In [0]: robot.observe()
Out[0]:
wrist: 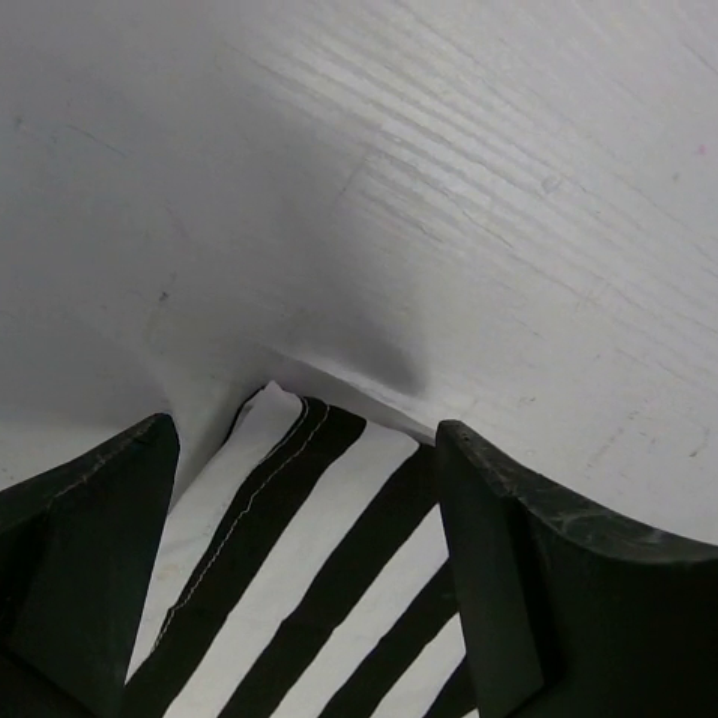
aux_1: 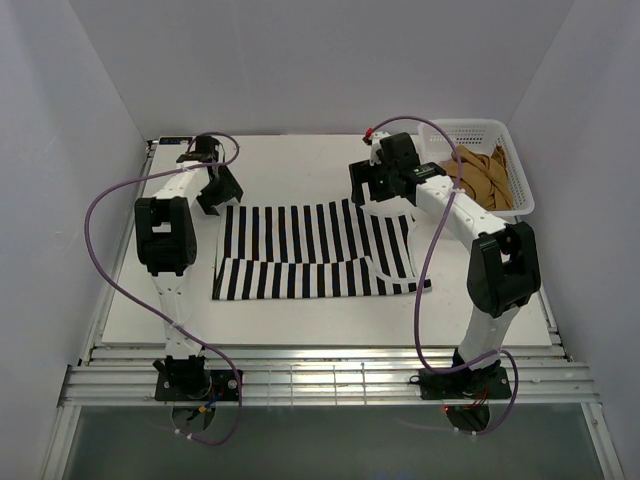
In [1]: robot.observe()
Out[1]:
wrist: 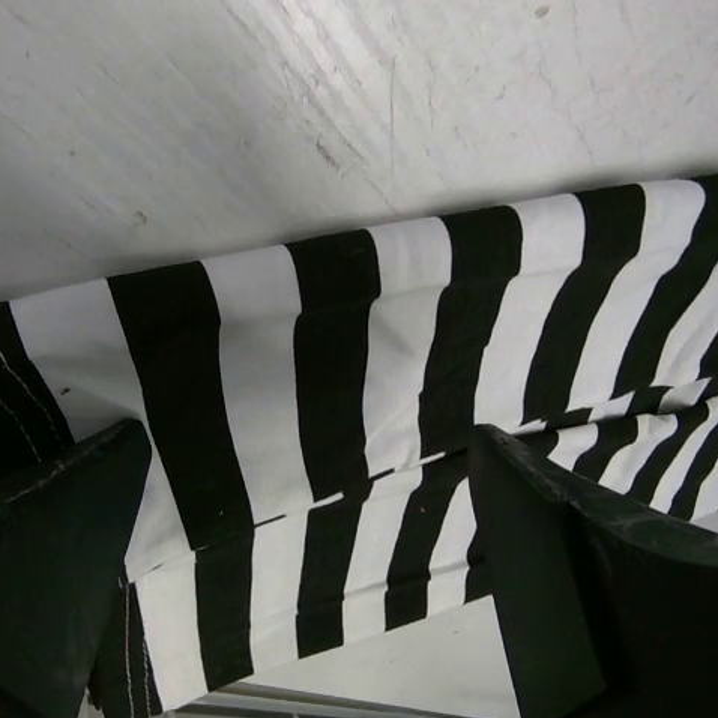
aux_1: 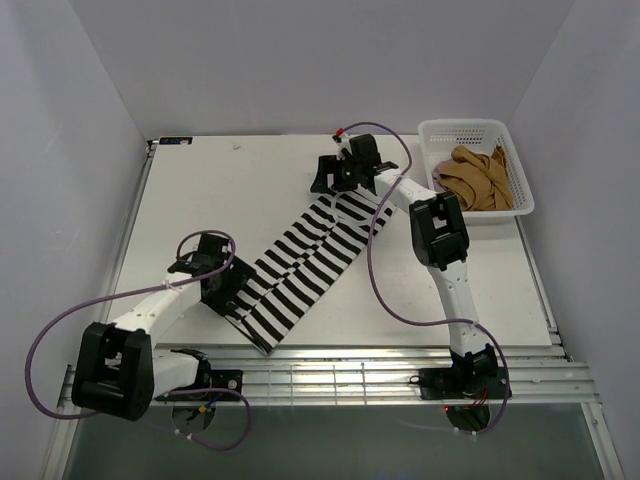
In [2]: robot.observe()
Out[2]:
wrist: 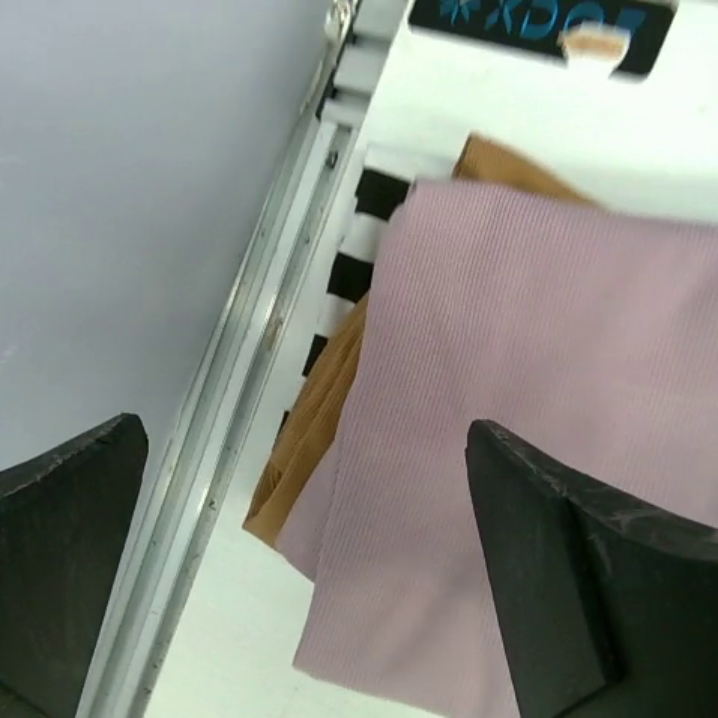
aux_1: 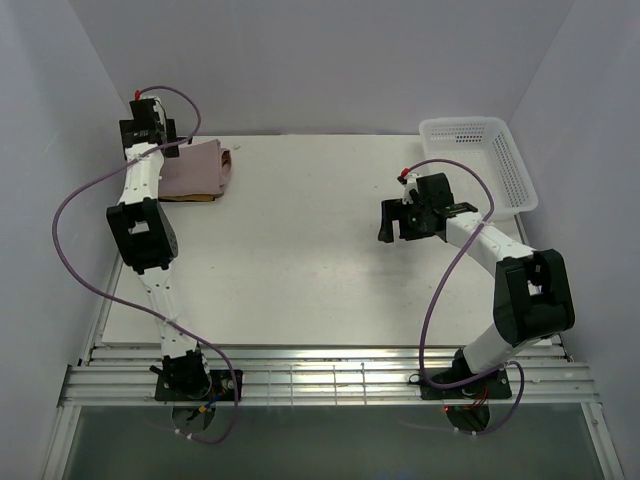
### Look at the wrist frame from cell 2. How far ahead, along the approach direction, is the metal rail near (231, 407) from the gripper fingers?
4.0 inches.

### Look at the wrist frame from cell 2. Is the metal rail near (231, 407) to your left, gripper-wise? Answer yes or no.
Yes.

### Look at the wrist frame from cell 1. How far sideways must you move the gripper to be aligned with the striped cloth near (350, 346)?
0.5 inches to the right.

